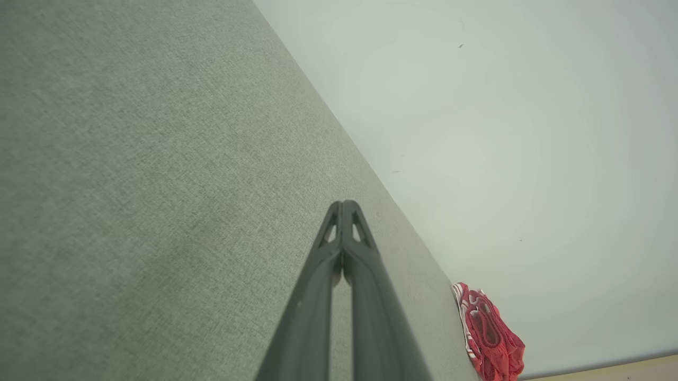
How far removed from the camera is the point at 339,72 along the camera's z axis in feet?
1.788

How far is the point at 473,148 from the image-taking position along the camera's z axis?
2.006 ft

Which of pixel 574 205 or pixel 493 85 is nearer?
pixel 493 85

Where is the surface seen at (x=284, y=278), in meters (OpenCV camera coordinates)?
(-0.041, 0.059, 0.196)

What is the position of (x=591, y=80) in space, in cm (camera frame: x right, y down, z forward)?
(51.7, -24.5, 49.1)

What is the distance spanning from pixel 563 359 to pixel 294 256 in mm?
1562

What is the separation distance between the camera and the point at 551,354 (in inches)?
43.21

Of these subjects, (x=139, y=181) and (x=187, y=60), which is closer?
(x=139, y=181)

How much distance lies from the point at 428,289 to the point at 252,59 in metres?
0.440

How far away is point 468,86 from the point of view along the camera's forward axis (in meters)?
0.537

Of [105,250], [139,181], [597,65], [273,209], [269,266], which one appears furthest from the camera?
[597,65]

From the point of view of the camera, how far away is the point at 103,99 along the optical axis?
0.468 ft

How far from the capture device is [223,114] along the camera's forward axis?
215 mm

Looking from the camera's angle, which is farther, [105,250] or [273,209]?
[273,209]

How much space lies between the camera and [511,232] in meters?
0.739

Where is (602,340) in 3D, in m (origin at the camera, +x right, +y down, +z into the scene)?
(1.128, 0.600, 1.011)

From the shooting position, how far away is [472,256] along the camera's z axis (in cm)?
80.6

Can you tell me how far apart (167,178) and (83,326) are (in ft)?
0.282

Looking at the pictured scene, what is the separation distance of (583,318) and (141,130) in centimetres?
141.9

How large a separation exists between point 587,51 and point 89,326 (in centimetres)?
77.3

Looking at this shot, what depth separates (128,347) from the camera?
0.112 meters

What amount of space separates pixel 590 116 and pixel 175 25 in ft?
2.504

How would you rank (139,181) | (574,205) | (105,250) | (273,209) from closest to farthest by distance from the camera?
(105,250), (139,181), (273,209), (574,205)
